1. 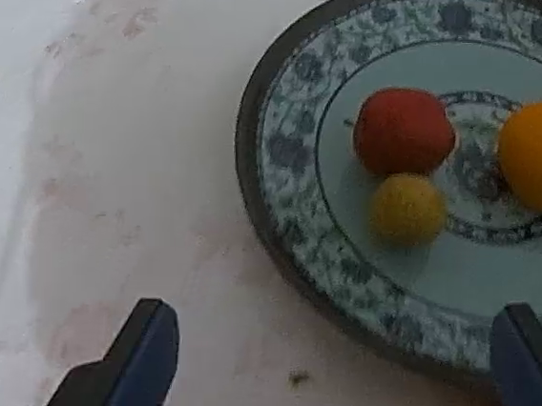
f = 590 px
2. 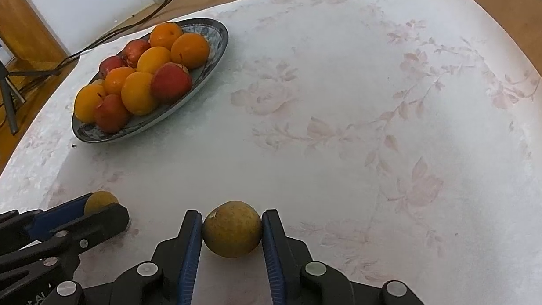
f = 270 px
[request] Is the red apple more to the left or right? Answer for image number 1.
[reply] right
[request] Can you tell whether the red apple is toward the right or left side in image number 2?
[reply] left
